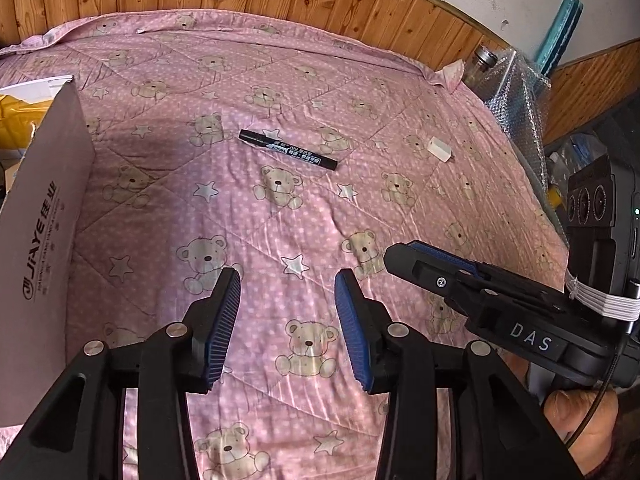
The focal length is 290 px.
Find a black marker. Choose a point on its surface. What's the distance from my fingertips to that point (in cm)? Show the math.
Where the fingertips would meet: at (285, 276), depth ≈ 13.1 cm
Black marker: at (256, 139), depth ≈ 36.0 cm
Forward = object depth - fingertip depth = 36.0 - 13.1 = 22.9 cm
Right of the fingertips ≈ -3.7 cm
Down from the fingertips ≈ -11.5 cm
Total distance = √(forward² + right² + down²) = √(22.9² + (-3.7)² + (-11.5)²) = 25.9 cm
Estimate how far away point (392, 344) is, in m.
0.072
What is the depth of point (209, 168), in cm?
32.6
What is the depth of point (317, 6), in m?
0.501
